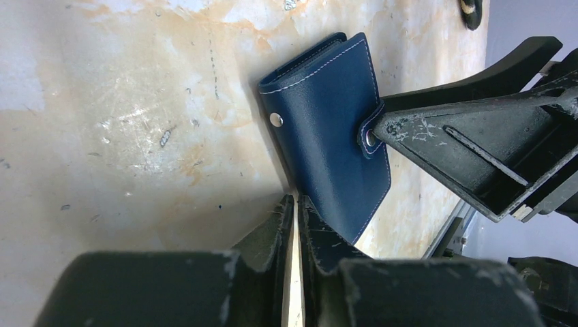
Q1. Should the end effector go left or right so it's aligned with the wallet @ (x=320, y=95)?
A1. Right

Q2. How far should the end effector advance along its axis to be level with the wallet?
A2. 29 millimeters

